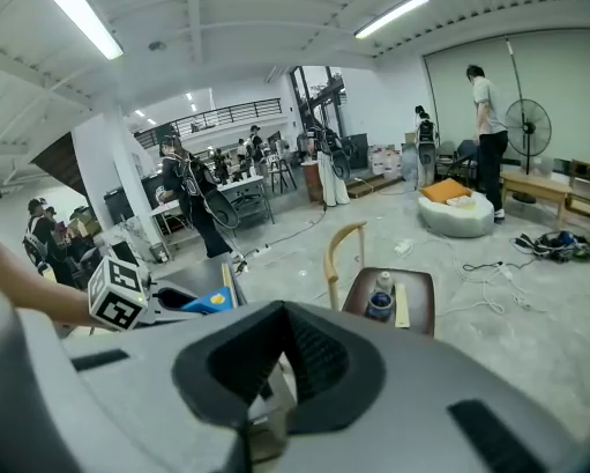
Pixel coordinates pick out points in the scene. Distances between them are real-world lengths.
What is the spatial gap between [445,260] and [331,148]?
80.51 inches

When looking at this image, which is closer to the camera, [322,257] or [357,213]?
[322,257]

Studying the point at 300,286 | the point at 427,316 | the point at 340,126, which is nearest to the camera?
the point at 427,316

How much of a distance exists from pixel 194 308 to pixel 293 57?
3733mm

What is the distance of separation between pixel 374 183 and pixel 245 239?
2.609 metres

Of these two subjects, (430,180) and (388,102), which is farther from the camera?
(388,102)

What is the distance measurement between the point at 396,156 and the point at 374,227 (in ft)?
7.422

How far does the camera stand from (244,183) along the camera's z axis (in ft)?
7.805

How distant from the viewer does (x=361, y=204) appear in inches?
105.15

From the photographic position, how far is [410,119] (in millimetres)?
2933

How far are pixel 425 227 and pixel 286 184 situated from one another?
2.686 m

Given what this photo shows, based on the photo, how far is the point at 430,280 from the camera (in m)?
0.672

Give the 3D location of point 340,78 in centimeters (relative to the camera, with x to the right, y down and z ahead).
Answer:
(143.9, -477.7, 401.1)

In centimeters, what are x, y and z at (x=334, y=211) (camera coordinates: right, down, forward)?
(62.0, -39.5, 269.4)

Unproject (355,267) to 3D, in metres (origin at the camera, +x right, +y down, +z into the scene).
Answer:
(0.521, 0.277, 1.484)

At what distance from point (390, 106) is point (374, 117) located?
535 millimetres

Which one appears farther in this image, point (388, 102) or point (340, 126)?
point (340, 126)

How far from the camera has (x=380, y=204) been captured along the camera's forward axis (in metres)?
2.493

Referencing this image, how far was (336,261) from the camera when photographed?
63.94 inches

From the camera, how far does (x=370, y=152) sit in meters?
3.626

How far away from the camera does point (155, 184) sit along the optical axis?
90.74 inches

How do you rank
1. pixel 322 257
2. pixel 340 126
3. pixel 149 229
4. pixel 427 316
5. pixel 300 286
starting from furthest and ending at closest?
pixel 340 126 > pixel 149 229 > pixel 322 257 > pixel 300 286 > pixel 427 316

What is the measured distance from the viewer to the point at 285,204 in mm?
3169
